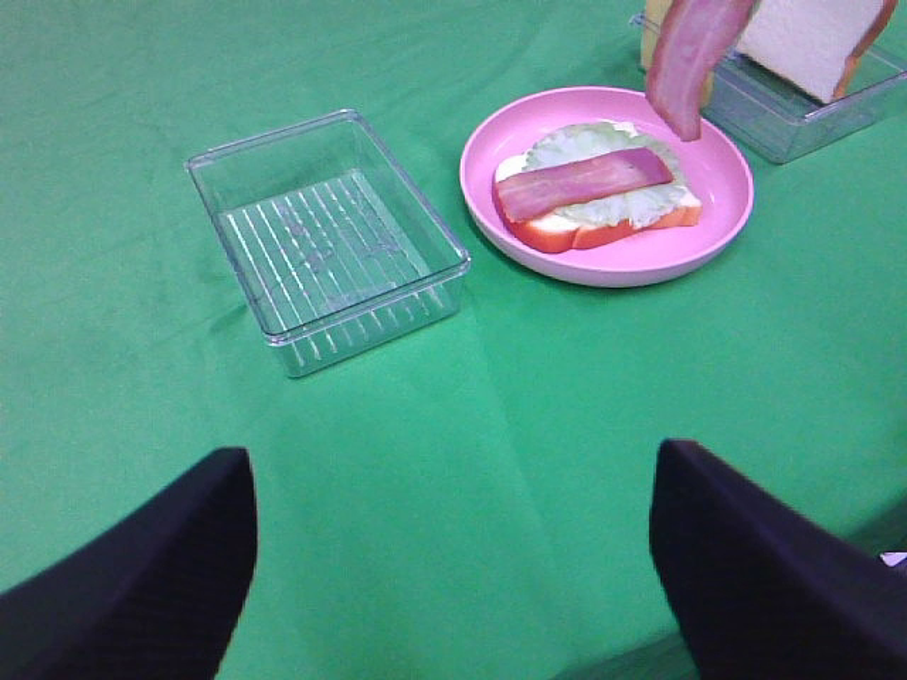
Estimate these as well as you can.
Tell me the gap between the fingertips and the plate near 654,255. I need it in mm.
406 millimetres
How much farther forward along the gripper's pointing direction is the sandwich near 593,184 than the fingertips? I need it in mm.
399 millimetres
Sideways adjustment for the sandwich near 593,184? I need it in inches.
Right by 4.3 inches
